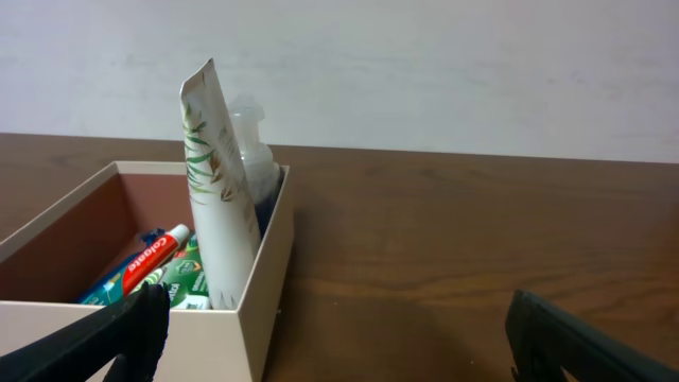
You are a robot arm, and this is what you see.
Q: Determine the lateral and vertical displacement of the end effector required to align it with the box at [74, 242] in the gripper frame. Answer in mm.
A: left 240, down 102
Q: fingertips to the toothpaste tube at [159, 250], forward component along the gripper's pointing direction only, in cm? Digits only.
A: 21.8
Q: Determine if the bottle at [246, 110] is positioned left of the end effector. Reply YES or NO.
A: YES
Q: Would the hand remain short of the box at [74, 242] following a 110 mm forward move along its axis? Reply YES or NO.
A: YES
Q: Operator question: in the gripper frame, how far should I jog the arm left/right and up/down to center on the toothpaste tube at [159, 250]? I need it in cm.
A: left 18.1, down 13.0
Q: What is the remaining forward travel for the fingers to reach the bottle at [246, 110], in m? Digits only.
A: 0.204
